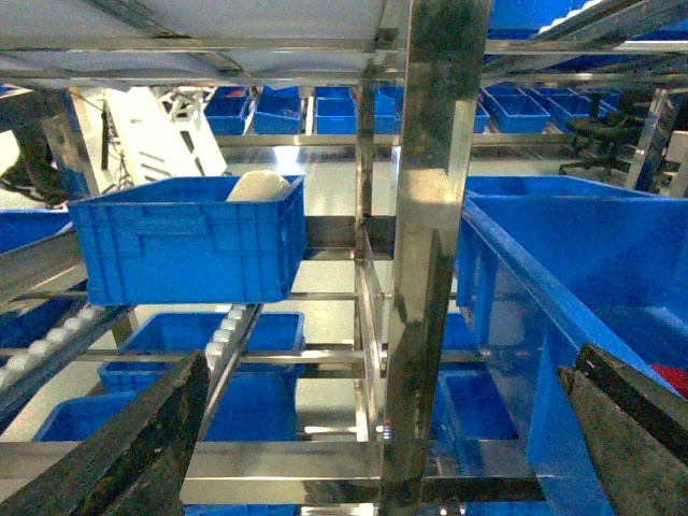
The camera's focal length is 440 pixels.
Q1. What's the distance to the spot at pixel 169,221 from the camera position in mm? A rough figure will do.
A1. 631 millimeters

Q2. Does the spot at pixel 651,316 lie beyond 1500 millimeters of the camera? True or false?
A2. false

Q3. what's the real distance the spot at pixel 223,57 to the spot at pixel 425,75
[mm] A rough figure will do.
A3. 359 millimeters

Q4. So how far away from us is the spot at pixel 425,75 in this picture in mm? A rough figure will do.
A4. 218 millimeters

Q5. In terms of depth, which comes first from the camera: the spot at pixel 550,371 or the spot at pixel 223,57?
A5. the spot at pixel 550,371

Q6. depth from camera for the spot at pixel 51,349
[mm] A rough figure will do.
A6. 572 millimeters

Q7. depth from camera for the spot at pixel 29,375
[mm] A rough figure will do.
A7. 537 millimeters

